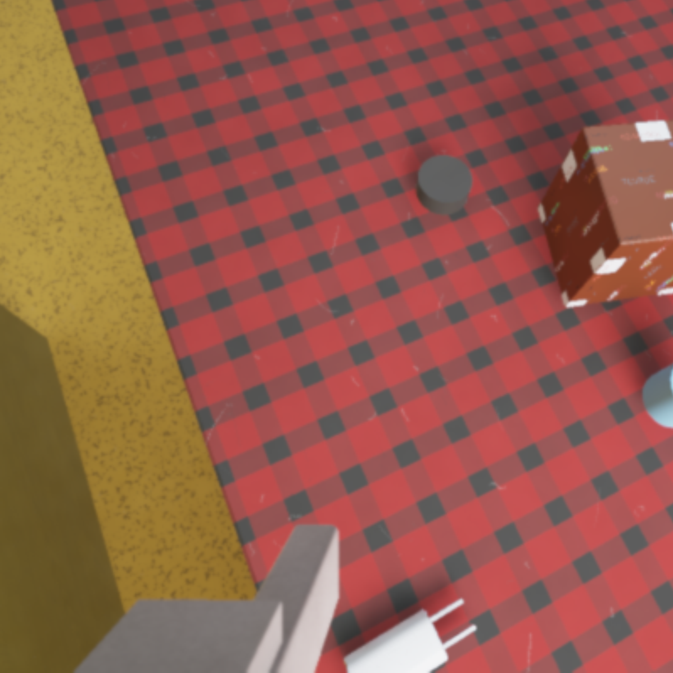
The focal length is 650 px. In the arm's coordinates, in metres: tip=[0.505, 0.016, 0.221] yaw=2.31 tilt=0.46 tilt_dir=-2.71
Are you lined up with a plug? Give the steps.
Plug: at (405, 646)
Going straight down, the gripper lands at: (406, 557)
Gap right in the image: about -0.001 m
Gap up in the image: about -0.038 m
Image right, in the arm's axes = (cos(yaw), sin(yaw)) = (cos(2.31), sin(2.31)) = (-0.674, 0.739)
Image up, in the arm's axes = (-sin(yaw), cos(yaw)) = (-0.739, -0.674)
Move = gap right * image right + gap up * image up = -0.001 * (-0.674, 0.739) + (-0.038) * (-0.739, -0.674) = (0.029, 0.025) m
New position = tip + move = (0.505, 0.016) + (0.029, 0.025) = (0.534, 0.041) m
Distance to move = sqrt(0.029^2 + 0.025^2) = 0.038 m
Lined up (within 0.02 m)? 0.038 >= 0.02, so no
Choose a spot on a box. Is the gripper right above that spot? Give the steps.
Box: at (643, 209)
Going straight down, the gripper lands at: (406, 557)
Gap right in the image: about 0.107 m
Gap up in the image: about 0.160 m
Image right, in the arm's axes = (cos(yaw), sin(yaw)) = (cos(2.31), sin(2.31)) = (-0.674, 0.739)
Image up, in the arm's axes = (-sin(yaw), cos(yaw)) = (-0.739, -0.674)
Move = gap right * image right + gap up * image up = 0.107 * (-0.674, 0.739) + 0.160 * (-0.739, -0.674) = (-0.190, -0.029) m
New position = tip + move = (0.505, 0.016) + (-0.190, -0.029) = (0.315, -0.013) m
Distance to move = sqrt((-0.190)^2 + (-0.029)^2) = 0.192 m
Lined up (within 0.02 m)? 0.192 >= 0.02, so no
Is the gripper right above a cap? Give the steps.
Cap: at (444, 184)
Going straight down, the gripper lands at: (406, 557)
Gap right in the image: about 0.016 m
Gap up in the image: about 0.210 m
Image right, in the arm's axes = (cos(yaw), sin(yaw)) = (cos(2.31), sin(2.31)) = (-0.674, 0.739)
Image up, in the arm's axes = (-sin(yaw), cos(yaw)) = (-0.739, -0.674)
Move = gap right * image right + gap up * image up = 0.016 * (-0.674, 0.739) + 0.210 * (-0.739, -0.674) = (-0.166, -0.130) m
New position = tip + move = (0.505, 0.016) + (-0.166, -0.130) = (0.339, -0.114) m
Distance to move = sqrt((-0.166)^2 + (-0.130)^2) = 0.211 m
Lined up (within 0.02 m)? 0.211 >= 0.02, so no
